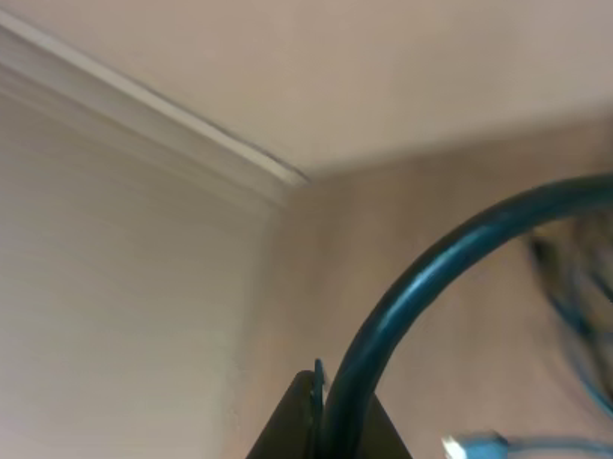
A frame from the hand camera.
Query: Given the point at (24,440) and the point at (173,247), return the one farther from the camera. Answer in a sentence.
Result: The point at (173,247) is more distant.
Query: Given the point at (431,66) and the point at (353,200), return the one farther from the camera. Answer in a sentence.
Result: The point at (353,200) is more distant.
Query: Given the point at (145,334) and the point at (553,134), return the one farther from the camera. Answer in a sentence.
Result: The point at (145,334) is more distant.
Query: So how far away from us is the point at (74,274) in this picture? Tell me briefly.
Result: Approximately 19.0 inches.
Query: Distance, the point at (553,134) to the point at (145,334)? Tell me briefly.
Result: Somewhere around 17.1 inches.
